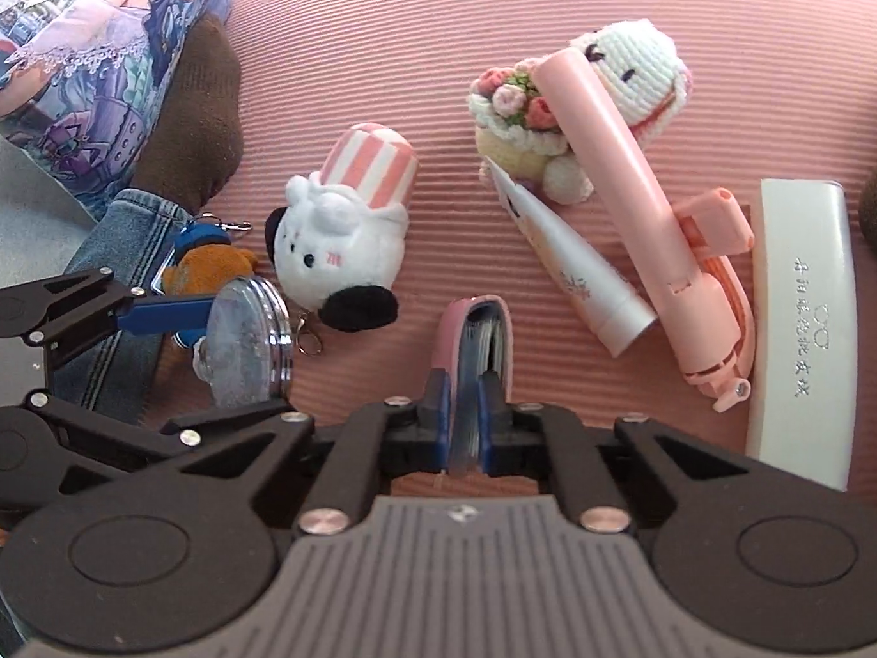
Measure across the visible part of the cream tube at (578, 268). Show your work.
Physical size ≈ 11.0 cm
Endpoints: (489, 163), (636, 338)
Size in pixels = √((636 − 489)² + (338 − 163)²) = 229 px
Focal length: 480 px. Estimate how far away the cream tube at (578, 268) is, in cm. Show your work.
Distance from the camera = focal length × physical size ÷ size in pixels = 480 × 11.0 ÷ 229 = 23.1 cm
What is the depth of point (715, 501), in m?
0.055
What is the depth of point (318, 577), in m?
0.044
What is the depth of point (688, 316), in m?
0.193
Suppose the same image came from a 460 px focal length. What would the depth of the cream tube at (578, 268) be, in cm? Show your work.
Distance from the camera = focal length × physical size ÷ size in pixels = 460 × 11.0 ÷ 229 = 22.1 cm
